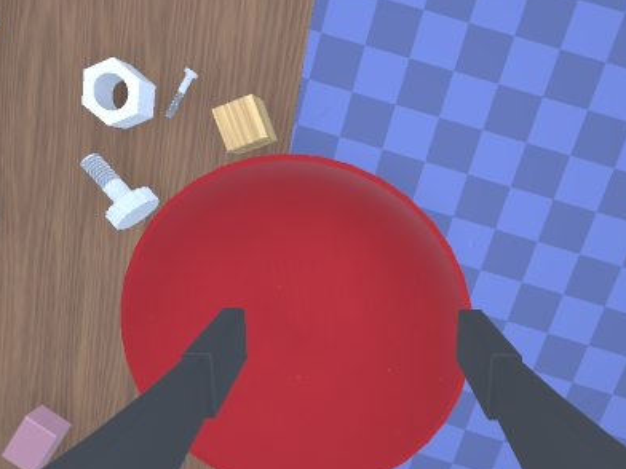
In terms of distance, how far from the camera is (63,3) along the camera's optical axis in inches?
10.19

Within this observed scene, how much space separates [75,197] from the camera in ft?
0.904

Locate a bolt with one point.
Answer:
(125,200)

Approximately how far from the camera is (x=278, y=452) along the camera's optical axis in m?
0.232

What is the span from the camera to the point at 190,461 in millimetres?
292

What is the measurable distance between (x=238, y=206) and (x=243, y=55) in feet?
0.297

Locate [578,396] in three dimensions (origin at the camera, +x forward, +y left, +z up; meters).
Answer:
(0.244, -0.169, -0.103)

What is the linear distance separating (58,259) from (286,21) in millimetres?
209

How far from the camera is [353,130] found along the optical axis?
0.798 feet

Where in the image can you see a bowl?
[313, 318]

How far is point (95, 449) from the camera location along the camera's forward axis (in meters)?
0.066

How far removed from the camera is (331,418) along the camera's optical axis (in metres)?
0.243

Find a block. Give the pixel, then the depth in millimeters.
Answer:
(245,125), 228 millimeters

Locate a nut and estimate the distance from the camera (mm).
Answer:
(104, 86), 254 mm

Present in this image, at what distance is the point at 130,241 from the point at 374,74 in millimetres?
184

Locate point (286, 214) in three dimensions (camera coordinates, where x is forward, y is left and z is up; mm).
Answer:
(242, 15, 12)

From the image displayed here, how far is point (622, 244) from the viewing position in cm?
22.8
